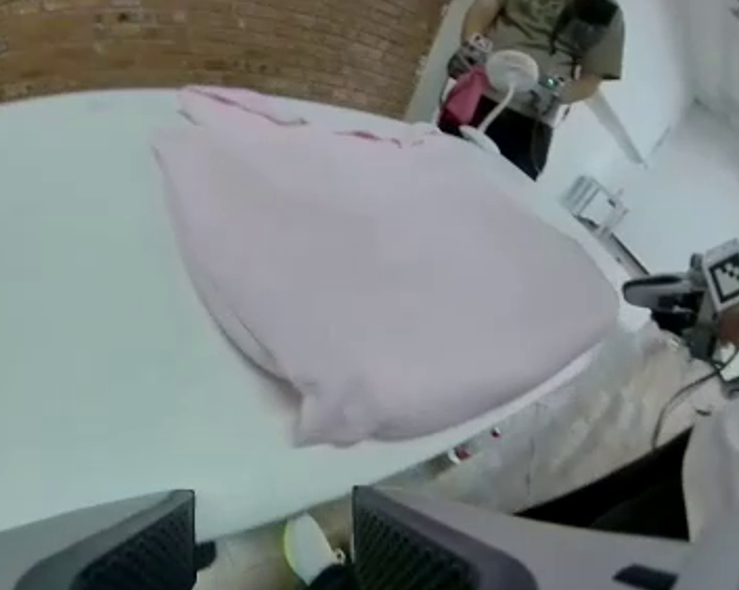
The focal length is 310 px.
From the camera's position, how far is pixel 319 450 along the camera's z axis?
5.24 inches

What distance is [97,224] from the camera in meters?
0.168

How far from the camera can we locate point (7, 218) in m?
0.135

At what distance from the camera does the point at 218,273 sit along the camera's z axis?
0.177 meters

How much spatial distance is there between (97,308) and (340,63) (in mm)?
1728

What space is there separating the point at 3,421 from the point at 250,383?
120mm

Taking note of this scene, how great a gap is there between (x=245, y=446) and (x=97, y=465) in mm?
64

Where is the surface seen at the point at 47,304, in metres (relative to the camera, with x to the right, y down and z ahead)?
(-0.171, -0.001, 0.115)

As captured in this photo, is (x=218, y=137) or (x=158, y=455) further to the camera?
(x=218, y=137)

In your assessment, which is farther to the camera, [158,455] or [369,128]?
[369,128]

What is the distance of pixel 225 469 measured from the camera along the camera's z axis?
0.350 feet

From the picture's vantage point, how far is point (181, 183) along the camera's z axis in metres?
0.228

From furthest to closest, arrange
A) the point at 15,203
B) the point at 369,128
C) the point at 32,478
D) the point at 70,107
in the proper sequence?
the point at 369,128
the point at 70,107
the point at 15,203
the point at 32,478

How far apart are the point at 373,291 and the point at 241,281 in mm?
90

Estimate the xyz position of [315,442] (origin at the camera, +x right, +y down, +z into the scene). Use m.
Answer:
(-0.023, 0.068, 0.135)

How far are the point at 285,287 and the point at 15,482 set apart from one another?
173mm

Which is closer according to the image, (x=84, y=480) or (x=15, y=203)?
(x=84, y=480)

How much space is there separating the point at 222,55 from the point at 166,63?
23.6cm

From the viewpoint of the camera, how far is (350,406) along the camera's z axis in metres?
0.152

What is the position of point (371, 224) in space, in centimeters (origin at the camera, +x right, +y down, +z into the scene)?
(0.3, -6.1, 28.2)

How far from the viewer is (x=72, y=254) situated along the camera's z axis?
0.469 ft

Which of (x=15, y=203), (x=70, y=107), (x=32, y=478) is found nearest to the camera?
(x=32, y=478)

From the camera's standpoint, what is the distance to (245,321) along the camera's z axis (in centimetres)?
16.2
